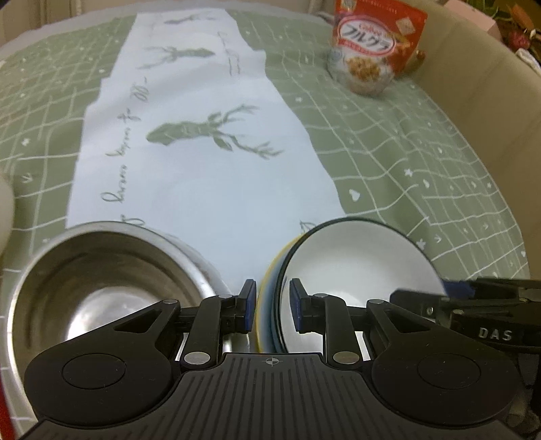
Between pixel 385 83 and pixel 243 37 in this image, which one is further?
pixel 243 37

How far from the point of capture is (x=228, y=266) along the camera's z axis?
215 millimetres

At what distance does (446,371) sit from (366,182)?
0.29 m

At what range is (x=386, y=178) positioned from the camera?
0.33 metres

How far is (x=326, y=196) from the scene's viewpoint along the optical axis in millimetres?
283

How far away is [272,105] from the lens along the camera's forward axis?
0.35 metres

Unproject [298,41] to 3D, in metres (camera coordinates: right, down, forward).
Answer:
(0.076, -0.501, 0.564)

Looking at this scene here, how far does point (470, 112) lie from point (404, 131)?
0.986 ft

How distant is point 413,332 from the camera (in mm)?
72

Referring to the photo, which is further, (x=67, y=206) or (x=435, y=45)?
(x=435, y=45)

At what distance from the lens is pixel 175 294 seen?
0.17 meters

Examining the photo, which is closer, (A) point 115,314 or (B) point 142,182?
(A) point 115,314

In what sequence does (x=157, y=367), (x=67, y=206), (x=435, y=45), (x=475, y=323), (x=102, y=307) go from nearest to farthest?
1. (x=157, y=367)
2. (x=475, y=323)
3. (x=102, y=307)
4. (x=67, y=206)
5. (x=435, y=45)

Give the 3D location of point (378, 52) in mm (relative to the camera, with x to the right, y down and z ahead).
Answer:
(224, -358, 406)

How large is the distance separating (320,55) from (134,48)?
1.461 feet

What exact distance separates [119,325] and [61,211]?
8.33 inches

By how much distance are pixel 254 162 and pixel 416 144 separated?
0.32 m

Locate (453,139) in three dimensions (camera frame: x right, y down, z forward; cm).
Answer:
(47.5, -21.7, 50.8)

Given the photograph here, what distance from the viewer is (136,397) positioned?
1.66 inches

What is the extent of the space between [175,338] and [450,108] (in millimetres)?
793

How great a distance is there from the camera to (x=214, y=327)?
0.08 metres

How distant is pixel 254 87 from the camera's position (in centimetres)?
37.2

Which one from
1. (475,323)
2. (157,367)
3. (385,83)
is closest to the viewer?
(157,367)
